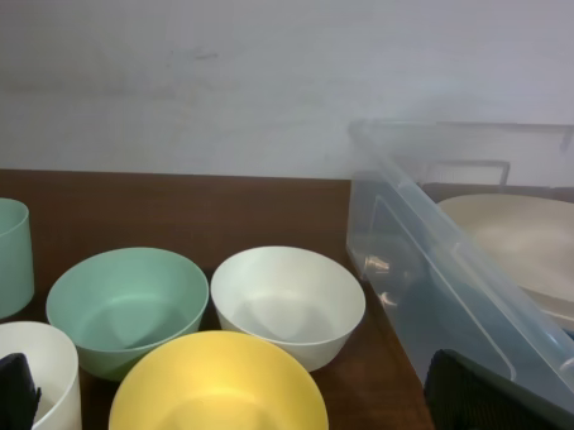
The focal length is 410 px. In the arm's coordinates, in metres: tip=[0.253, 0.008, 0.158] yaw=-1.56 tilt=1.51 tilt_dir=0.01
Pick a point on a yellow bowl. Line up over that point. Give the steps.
Yellow bowl: at (218, 397)
Going straight down, the gripper lands: below the picture
Error right in the picture: about -0.005 m
Error up in the picture: about 0.122 m
Picture right, in the arm's axes = (cos(yaw), sin(yaw)) = (cos(-1.56), sin(-1.56)) = (0.011, -1.000)
Picture up, in the arm's axes = (-sin(yaw), cos(yaw)) = (1.000, 0.011)
Move = error right * picture right + error up * picture up = -0.005 * (0.011, -1.000) + 0.122 * (1.000, 0.011) = (0.122, 0.006) m
New position = tip + move = (0.253, 0.008) + (0.122, 0.006) = (0.375, 0.014) m
Length of the move = sqrt(0.122^2 + 0.006^2) = 0.122 m
Lined up to begin with (within 0.02 m)? 0.122 >= 0.02, so no
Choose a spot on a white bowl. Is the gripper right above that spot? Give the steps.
White bowl: at (288, 297)
Going straight down, the gripper lands: below the picture
Error right in the picture: about 0.057 m
Error up in the picture: about 0.231 m
Picture right, in the arm's axes = (cos(yaw), sin(yaw)) = (cos(-1.56), sin(-1.56)) = (0.011, -1.000)
Picture up, in the arm's axes = (-sin(yaw), cos(yaw)) = (1.000, 0.011)
Move = error right * picture right + error up * picture up = 0.057 * (0.011, -1.000) + 0.231 * (1.000, 0.011) = (0.232, -0.054) m
New position = tip + move = (0.253, 0.008) + (0.232, -0.054) = (0.485, -0.046) m
Length of the move = sqrt(0.232^2 + (-0.054)^2) = 0.238 m
Lined up (within 0.02 m)? 0.238 >= 0.02, so no
